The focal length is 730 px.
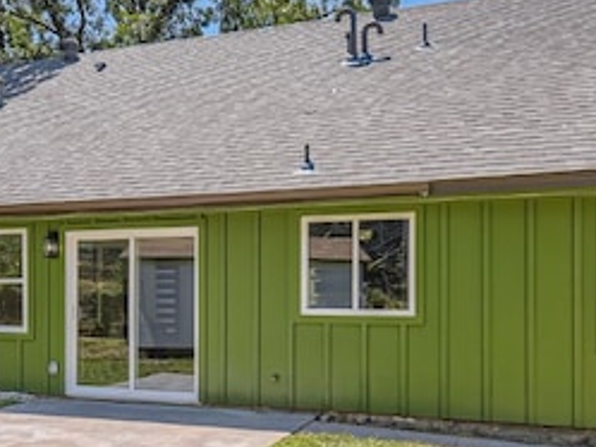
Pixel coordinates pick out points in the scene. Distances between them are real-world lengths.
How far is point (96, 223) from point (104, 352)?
1456mm

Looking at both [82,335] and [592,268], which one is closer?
[592,268]

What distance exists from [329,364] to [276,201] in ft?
5.52

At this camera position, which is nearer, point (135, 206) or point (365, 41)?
point (135, 206)

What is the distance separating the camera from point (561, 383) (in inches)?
248

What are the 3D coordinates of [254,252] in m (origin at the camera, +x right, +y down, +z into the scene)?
(-0.45, 0.32, 7.51)

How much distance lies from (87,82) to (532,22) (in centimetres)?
660

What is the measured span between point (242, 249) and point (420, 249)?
6.03ft

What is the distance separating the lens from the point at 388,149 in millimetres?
7391

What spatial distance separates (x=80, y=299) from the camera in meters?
8.21

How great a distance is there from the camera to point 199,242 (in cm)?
776

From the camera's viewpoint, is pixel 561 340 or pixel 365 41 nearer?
pixel 561 340

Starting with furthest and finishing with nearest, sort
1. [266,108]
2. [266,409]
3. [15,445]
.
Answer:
[266,108] → [266,409] → [15,445]

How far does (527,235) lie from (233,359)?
316 cm

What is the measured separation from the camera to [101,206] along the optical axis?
307 inches

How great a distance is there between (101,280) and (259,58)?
4.39m

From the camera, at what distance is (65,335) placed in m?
8.21

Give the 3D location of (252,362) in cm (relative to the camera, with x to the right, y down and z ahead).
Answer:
(-48, 145, 744)

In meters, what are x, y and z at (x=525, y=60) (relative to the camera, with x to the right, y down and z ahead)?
(2.57, -1.80, 8.69)

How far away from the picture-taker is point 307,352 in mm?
7204

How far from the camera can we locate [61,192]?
809cm

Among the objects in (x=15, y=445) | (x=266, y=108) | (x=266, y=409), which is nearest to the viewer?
(x=15, y=445)

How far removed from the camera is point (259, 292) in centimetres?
745
